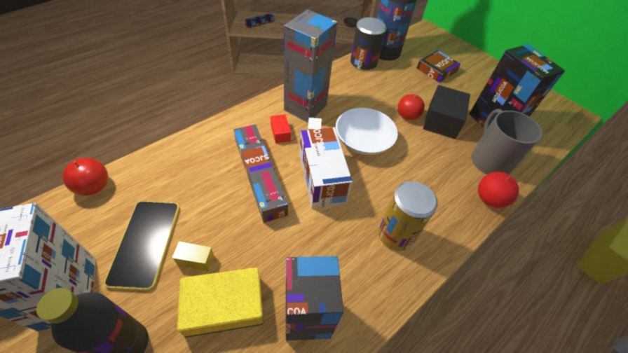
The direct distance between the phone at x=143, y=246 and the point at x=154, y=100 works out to 1.807m.
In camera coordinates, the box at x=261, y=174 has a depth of 0.621m.
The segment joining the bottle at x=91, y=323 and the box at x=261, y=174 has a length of 0.338m.
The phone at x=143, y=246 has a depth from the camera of 0.554m.
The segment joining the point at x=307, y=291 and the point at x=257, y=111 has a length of 0.490m.
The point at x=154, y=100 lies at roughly 2.108m from the camera.
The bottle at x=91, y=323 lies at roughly 0.354m from the camera.
